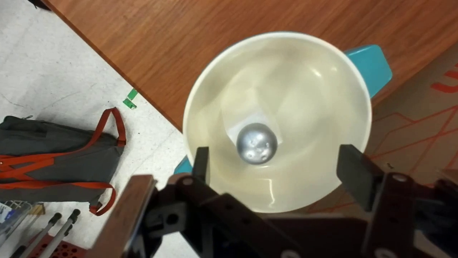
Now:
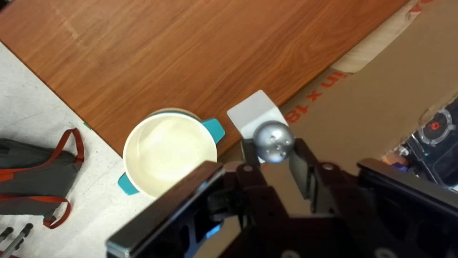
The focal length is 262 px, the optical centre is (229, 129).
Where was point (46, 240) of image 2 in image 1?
[94, 227]
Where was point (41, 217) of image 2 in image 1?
[87, 203]
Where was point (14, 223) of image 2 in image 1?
[62, 209]
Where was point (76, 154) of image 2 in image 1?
[117, 136]
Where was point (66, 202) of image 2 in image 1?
[111, 188]
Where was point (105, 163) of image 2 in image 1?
[148, 145]
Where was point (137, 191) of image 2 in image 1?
hidden
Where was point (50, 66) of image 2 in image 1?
out of view
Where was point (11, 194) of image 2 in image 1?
[54, 180]
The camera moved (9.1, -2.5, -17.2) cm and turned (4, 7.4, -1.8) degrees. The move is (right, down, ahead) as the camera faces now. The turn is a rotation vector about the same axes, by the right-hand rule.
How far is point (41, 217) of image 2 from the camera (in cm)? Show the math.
Match in image 1: (87, 203)
Lens distortion: small
Without the rotation = (87, 203) rotated by (-4, -7.4, 1.8) degrees = (33, 225)
Disparity in x = 33 - 41 = -8 px, too small to triangulate
Depth by eye ~ 115.8 cm
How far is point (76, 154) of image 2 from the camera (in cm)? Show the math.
Match in image 1: (117, 136)
Lens distortion: small
Without the rotation = (117, 136) rotated by (-4, -7.4, 1.8) degrees = (73, 151)
Disparity in x = 73 - 76 = -3 px, too small to triangulate
Depth by eye ~ 109.2 cm
